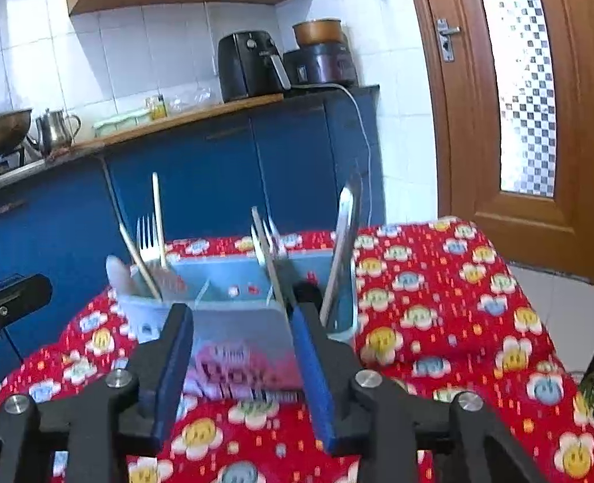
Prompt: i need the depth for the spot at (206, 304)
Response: 23.8 cm from the camera.

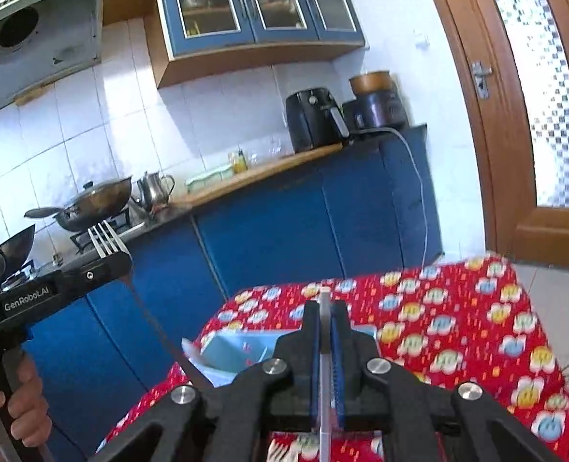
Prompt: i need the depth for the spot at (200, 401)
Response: 6.6 cm from the camera.

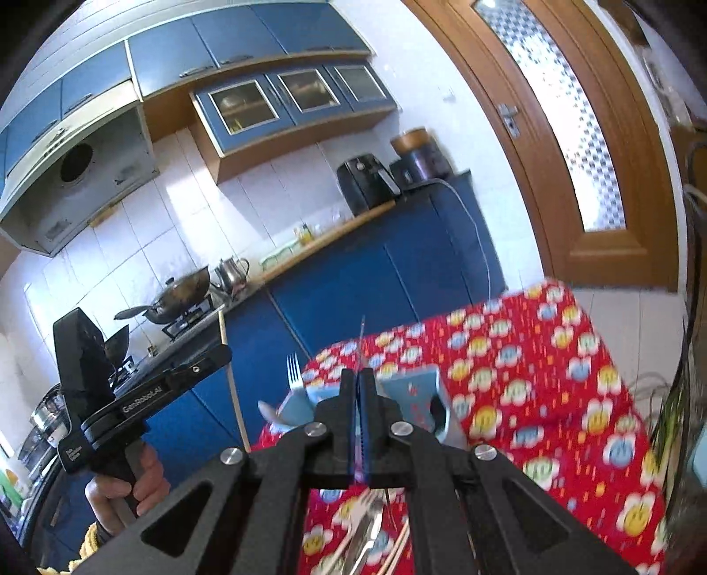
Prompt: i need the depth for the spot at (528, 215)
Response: 117.3 cm from the camera.

